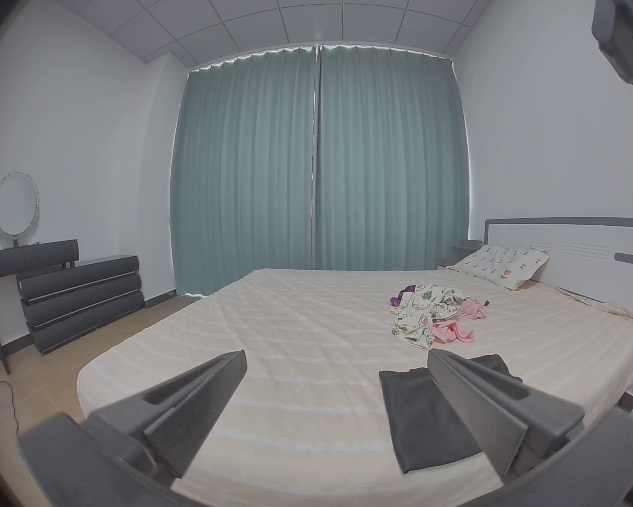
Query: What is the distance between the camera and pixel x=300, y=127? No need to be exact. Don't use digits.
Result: one hundred seventy-nine centimetres
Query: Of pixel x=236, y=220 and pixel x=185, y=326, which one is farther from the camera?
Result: pixel x=236, y=220
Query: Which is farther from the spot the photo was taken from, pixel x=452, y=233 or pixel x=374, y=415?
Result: pixel x=452, y=233
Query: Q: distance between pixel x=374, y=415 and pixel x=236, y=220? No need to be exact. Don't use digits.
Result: two hundred two centimetres
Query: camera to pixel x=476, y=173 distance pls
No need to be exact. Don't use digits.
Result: one hundred fifty-three centimetres
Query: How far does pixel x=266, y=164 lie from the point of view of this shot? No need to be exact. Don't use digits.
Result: one hundred eighty-seven centimetres
